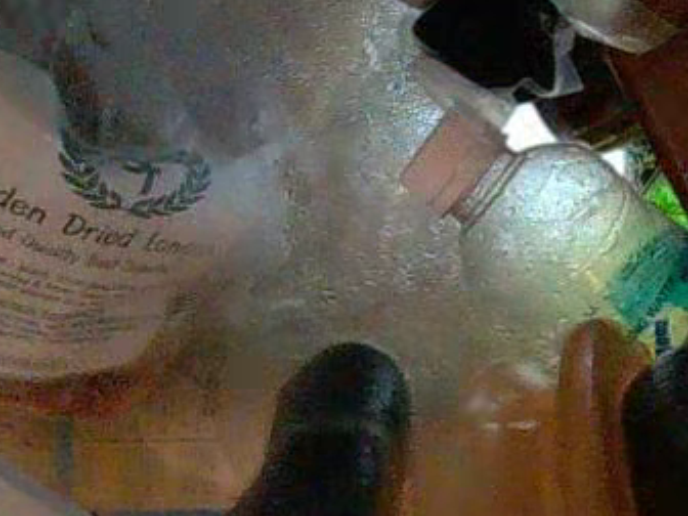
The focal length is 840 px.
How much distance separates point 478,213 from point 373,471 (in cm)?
16.0

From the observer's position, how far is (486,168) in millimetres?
230

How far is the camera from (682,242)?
23.1 centimetres

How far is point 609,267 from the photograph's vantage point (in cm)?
22.7

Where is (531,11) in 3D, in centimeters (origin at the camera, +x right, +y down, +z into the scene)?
(6.0, -7.9, 26.8)

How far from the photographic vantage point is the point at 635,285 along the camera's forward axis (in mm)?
225

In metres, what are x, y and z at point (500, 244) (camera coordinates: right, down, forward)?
(0.044, -0.004, 0.233)

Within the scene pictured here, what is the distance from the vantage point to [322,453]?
0.080 metres

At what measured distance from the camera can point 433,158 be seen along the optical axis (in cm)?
23.0

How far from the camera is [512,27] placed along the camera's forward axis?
265 millimetres

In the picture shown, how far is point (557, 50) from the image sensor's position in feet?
0.891

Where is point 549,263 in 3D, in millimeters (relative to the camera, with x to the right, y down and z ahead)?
(58, 1, 230)

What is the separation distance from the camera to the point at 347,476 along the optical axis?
0.077 metres
